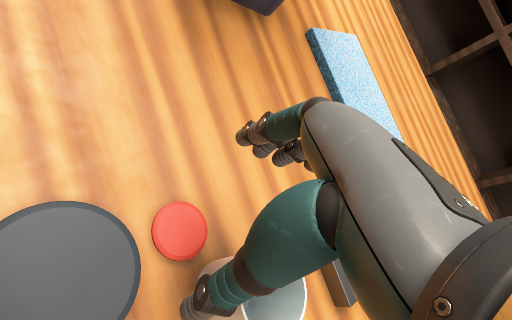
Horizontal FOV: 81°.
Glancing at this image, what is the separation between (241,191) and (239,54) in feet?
0.658

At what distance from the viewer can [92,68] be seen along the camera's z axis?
11.44 inches

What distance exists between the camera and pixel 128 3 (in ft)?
1.117

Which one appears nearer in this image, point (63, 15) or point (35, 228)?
point (35, 228)

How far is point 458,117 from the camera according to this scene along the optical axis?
1393 mm

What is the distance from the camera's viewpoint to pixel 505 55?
48.62 inches

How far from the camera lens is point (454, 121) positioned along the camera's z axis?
4.520ft

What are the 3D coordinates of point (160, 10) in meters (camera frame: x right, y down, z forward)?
(-0.115, -0.181, 0.366)

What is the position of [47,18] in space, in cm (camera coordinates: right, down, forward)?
(-19.3, -13.1, 28.0)

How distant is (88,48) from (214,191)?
18.8cm

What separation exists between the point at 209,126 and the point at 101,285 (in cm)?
19.3

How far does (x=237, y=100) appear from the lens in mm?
395

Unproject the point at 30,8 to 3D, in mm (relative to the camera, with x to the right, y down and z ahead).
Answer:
(-204, -137, 274)

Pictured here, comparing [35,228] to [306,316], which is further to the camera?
[306,316]

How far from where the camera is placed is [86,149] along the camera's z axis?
26.4 cm

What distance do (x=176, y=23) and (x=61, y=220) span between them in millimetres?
264

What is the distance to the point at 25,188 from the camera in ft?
0.749

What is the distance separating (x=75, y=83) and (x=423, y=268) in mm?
305

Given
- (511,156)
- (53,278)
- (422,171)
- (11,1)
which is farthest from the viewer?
(511,156)

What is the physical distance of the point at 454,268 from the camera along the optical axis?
6.3 centimetres

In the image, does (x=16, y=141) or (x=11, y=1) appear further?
(x=11, y=1)

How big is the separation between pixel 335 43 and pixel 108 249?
1.702 ft

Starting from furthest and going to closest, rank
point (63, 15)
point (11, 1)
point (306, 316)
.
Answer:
point (306, 316), point (63, 15), point (11, 1)
